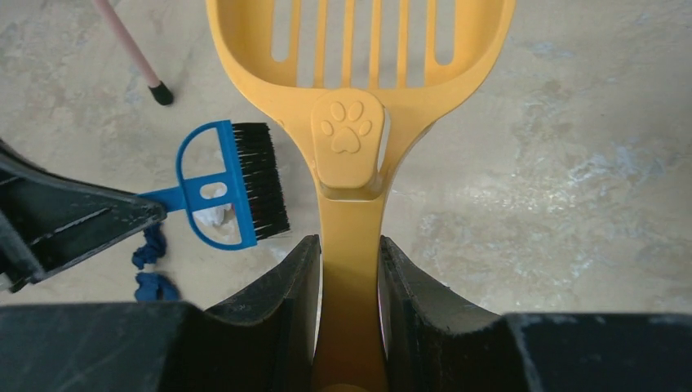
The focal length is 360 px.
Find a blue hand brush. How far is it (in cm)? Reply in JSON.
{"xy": [248, 177], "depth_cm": 29.3}
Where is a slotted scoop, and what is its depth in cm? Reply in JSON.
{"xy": [330, 118], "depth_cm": 9.7}
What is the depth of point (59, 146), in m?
0.48
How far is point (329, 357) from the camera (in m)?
0.12
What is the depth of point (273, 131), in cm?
38.4
